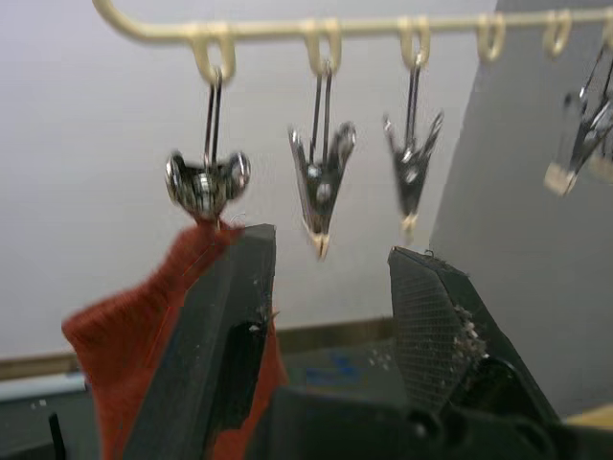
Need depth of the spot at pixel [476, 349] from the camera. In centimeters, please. 6.6 centimeters
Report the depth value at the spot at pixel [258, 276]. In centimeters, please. 7.8 centimeters
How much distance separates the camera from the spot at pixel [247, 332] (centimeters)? 6.8 centimeters
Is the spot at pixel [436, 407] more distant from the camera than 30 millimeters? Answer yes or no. yes
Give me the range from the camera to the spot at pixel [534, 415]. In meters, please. 0.062 meters
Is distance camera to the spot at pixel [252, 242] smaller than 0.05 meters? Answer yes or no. no
